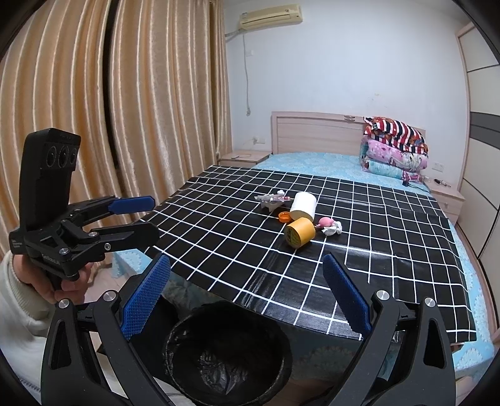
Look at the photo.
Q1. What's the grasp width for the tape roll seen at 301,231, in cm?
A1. About 5.8 cm.

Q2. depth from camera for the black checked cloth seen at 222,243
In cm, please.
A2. The camera is 38.3 cm from the black checked cloth seen at 222,243.

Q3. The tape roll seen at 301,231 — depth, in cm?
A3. I'd estimate 32.8 cm.

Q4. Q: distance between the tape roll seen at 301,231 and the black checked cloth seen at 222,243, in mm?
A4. It comes to 158 mm.

